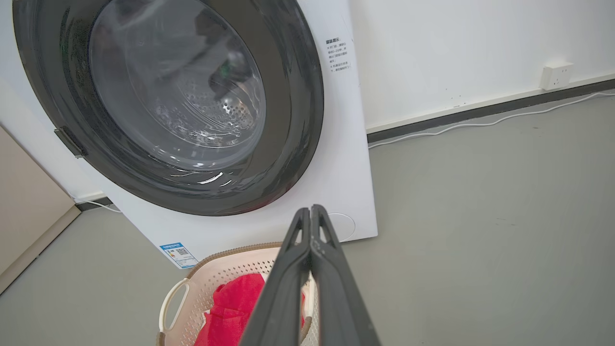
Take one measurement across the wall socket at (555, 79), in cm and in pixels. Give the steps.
Actual size ≈ 11.9 cm
Endpoints: (553, 89), (559, 62)
Size in the image = √((559 − 553)² + (89 − 62)²) = 28 px
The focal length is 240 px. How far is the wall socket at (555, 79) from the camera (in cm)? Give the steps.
Depth = focal length × actual size / size in the image = 240 × 11.9 / 28 = 102.0 cm
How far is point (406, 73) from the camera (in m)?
1.072
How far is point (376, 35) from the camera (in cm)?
97.3
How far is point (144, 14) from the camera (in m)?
0.369
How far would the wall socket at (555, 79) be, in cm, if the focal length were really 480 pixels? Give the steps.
Depth = focal length × actual size / size in the image = 480 × 11.9 / 28 = 204.0 cm
